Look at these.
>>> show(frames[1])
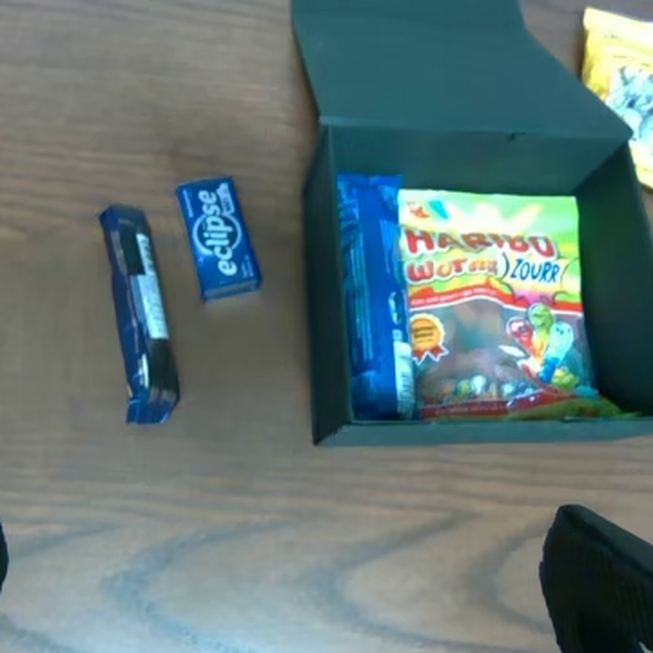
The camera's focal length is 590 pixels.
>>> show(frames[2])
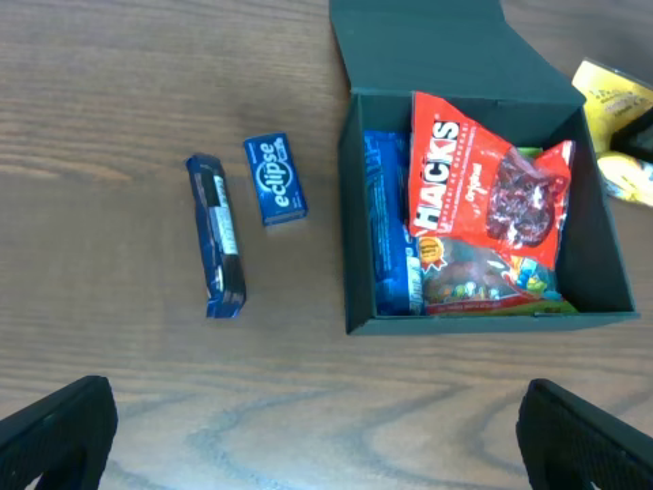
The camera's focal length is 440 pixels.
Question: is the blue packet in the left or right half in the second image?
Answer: left

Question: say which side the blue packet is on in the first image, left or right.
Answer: left

